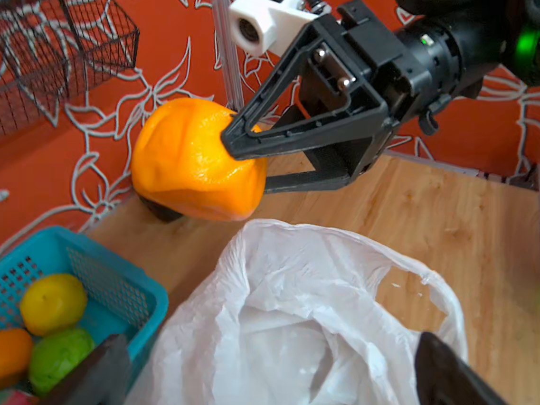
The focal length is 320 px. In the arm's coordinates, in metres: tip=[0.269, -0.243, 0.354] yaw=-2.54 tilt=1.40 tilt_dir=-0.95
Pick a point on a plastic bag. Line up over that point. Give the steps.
Plastic bag: pixel (279, 372)
Spot straight below the gripper: below the picture
Error right in the picture ≈ -0.019 m
Error up in the picture ≈ 0.133 m
Picture right, in the arm's axes = (cos(yaw), sin(yaw)) = (cos(-2.54), sin(-2.54)) = (-0.824, -0.566)
Picture up, in the arm's axes = (-sin(yaw), cos(yaw)) = (0.566, -0.824)
Move = error right · picture right + error up · picture up = -0.019 · (-0.824, -0.566) + 0.133 · (0.566, -0.824) = (0.091, -0.099) m
Target = tip + move = (0.269, -0.243) + (0.091, -0.099) = (0.360, -0.342) m
Distance to move = √(0.091² + (-0.099)²) = 0.134 m
Lined up already (within 0.02 m)? 0.134 ≥ 0.02, so no
